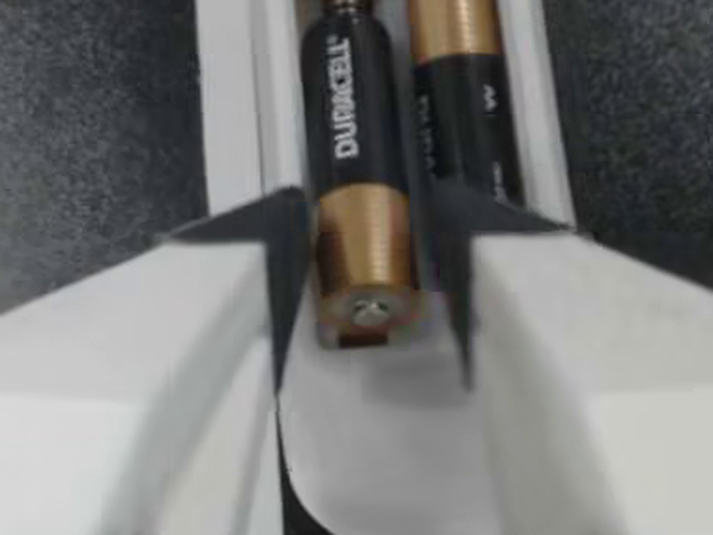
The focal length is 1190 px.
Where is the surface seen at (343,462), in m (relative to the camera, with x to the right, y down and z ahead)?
(-0.002, 0.027, 0.169)

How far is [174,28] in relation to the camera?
0.201 meters

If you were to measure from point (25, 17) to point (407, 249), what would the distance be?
0.086 meters

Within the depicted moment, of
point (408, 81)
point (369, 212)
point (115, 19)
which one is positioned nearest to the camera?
point (369, 212)

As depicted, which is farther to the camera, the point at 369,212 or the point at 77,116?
the point at 77,116

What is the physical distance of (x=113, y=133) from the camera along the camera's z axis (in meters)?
0.198

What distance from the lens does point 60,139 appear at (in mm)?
198

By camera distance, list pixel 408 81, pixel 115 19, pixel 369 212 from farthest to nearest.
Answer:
pixel 115 19 > pixel 408 81 > pixel 369 212

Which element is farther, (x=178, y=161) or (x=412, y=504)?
(x=178, y=161)

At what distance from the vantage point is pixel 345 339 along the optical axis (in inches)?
6.51

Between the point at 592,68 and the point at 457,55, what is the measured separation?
0.111 ft

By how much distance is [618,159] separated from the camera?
19.4cm

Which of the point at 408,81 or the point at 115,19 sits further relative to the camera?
the point at 115,19

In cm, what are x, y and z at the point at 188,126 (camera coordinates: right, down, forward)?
(-2.8, -2.4, 19.8)

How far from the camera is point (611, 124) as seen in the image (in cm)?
19.5

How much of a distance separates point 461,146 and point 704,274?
4.8 cm

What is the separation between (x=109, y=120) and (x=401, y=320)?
0.067 meters

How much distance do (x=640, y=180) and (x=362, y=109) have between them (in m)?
0.052

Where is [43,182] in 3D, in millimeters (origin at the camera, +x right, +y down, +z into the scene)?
(-52, -14, 197)

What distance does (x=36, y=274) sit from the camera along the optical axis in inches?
7.63

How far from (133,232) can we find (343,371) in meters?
0.050

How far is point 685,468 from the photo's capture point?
0.061 m

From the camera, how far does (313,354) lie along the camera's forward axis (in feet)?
0.544
